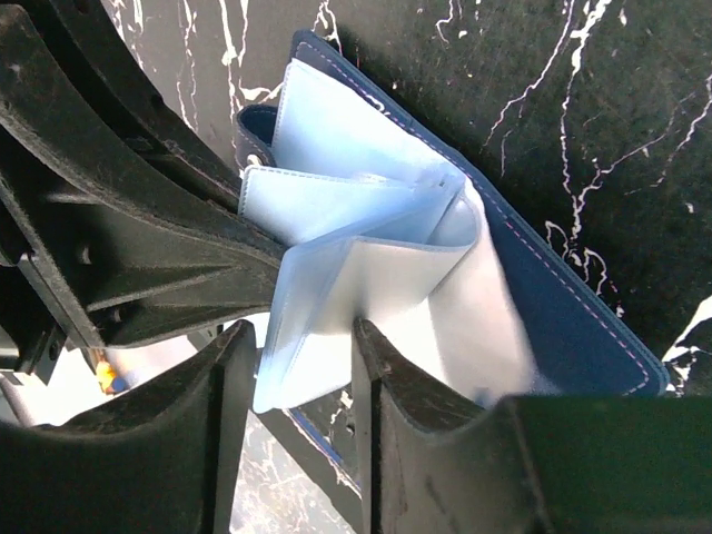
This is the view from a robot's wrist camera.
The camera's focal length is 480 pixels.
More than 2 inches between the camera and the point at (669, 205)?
yes
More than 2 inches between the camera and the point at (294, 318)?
yes
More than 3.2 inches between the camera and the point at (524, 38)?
yes
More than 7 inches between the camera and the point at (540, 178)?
no
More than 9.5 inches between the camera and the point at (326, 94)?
no
